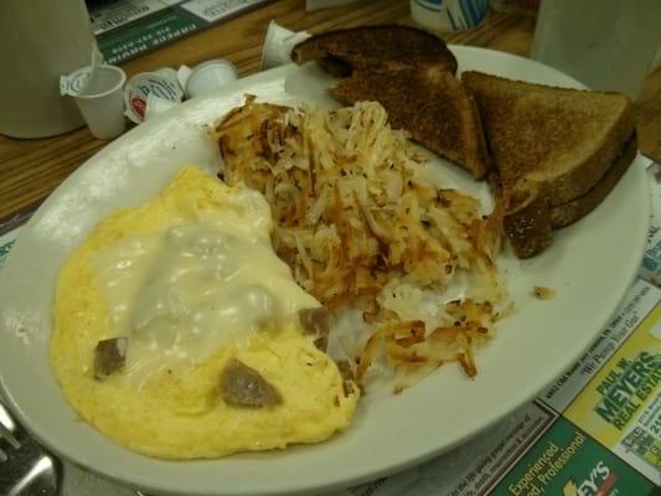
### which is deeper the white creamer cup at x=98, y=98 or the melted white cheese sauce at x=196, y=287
The white creamer cup

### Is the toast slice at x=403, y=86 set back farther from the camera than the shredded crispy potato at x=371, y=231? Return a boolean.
True

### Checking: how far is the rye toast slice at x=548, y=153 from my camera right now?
46.8 cm

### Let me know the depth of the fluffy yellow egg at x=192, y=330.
39.7 cm

